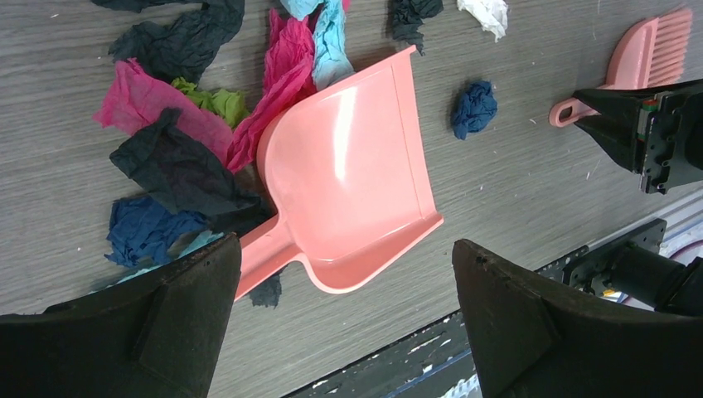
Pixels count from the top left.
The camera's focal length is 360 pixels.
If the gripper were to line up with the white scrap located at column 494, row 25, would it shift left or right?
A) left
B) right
B
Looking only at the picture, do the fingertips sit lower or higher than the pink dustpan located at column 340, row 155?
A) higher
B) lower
B
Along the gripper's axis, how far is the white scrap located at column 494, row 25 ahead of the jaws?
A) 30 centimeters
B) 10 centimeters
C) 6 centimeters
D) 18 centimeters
D
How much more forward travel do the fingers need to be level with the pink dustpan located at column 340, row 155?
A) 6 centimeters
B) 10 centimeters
B
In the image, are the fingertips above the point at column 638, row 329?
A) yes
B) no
A
